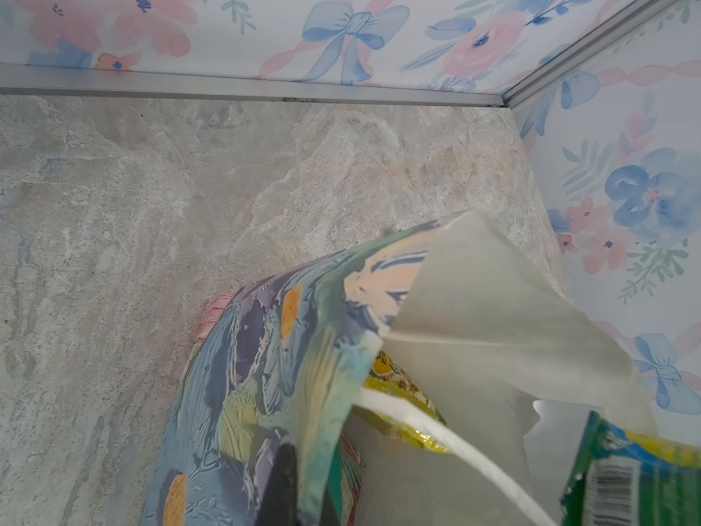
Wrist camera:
The spot at [204, 168] is at a depth of 336 mm.
Relative to the camera, the spot at [142, 177] sits at a depth of 297 mm.
The range from the camera to the spot at [56, 172] is 255 mm.
The spot at [545, 287] lies at roughly 138 mm from the camera.
Of the spot at [314, 454] and the spot at [196, 431], nearest the camera position is the spot at [314, 454].
